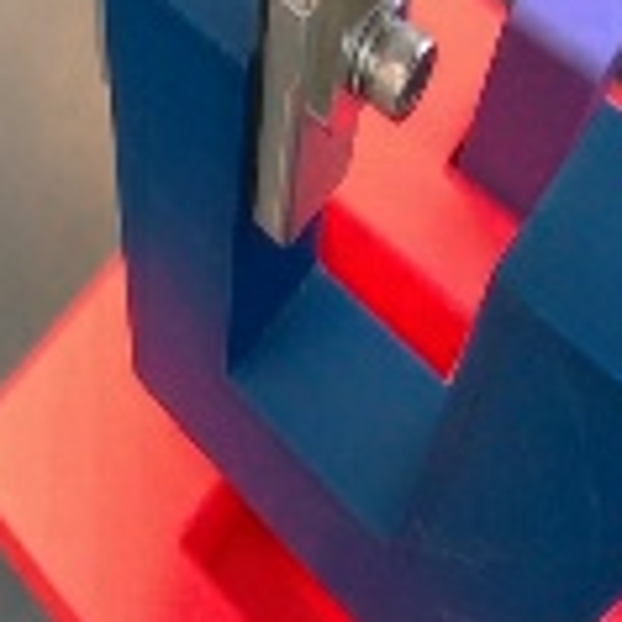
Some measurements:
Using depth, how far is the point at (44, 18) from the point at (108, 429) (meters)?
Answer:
about 0.197 meters
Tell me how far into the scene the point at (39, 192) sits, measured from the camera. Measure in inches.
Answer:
about 13.1 inches
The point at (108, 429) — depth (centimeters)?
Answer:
about 23.9 centimeters
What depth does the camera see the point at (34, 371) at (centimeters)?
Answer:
about 24.3 centimeters
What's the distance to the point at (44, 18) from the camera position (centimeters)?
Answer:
about 37.2 centimeters
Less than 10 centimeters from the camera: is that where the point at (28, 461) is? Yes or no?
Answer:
no
